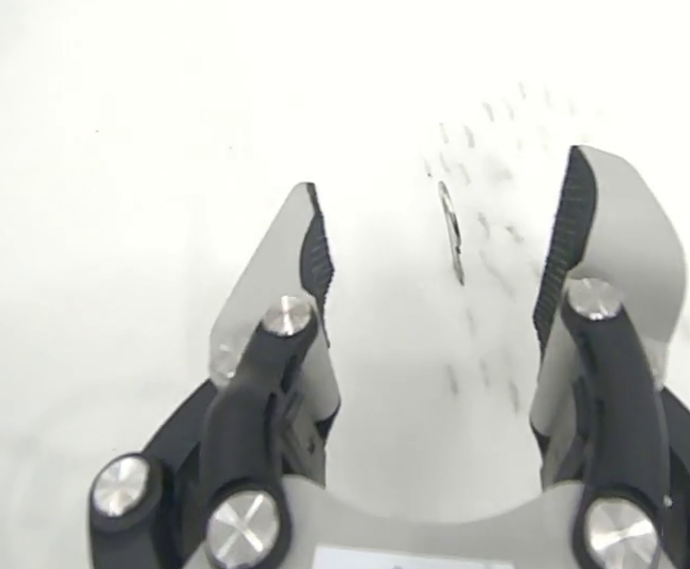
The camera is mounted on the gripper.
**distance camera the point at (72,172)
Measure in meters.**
0.186

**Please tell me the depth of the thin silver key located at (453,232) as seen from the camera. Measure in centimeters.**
15.8

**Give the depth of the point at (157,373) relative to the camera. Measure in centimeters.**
17.0

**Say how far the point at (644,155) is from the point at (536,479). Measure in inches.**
4.2

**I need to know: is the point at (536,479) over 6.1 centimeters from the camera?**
yes

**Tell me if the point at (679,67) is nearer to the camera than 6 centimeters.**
no

